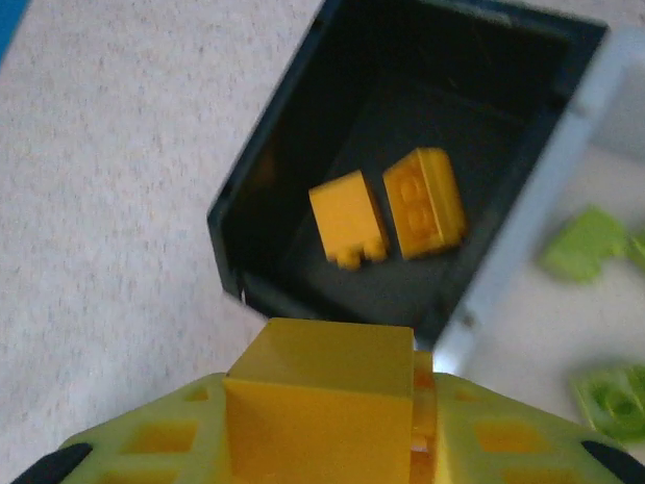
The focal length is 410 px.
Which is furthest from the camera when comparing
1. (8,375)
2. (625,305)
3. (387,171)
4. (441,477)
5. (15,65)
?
(15,65)

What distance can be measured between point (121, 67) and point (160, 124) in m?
0.07

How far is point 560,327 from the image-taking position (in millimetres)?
207

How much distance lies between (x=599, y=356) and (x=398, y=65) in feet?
0.63

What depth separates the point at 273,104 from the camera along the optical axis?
195mm

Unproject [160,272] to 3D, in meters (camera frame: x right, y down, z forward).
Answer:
(-0.117, 0.022, 0.297)

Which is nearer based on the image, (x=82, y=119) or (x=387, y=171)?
(x=387, y=171)

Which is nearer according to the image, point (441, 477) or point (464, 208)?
point (441, 477)

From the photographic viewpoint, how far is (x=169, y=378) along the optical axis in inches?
11.05

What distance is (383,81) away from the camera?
25.9 cm

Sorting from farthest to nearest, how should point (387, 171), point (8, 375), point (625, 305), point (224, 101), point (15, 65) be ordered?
point (15, 65), point (8, 375), point (224, 101), point (387, 171), point (625, 305)

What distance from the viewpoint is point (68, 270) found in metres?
0.33

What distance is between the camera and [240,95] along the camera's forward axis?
0.30 meters

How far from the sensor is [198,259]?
288 mm

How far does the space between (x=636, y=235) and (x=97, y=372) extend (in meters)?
0.36

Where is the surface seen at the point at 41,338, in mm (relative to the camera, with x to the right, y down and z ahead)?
(-226, 78, 326)

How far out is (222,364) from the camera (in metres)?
0.27

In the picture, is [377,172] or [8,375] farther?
[8,375]

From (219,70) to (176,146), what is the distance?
66 mm

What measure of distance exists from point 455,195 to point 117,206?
0.26m

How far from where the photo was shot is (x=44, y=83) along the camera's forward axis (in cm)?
37.5

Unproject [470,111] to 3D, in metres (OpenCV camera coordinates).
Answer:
(0.087, -0.076, 0.238)

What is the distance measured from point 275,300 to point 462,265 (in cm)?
10.2
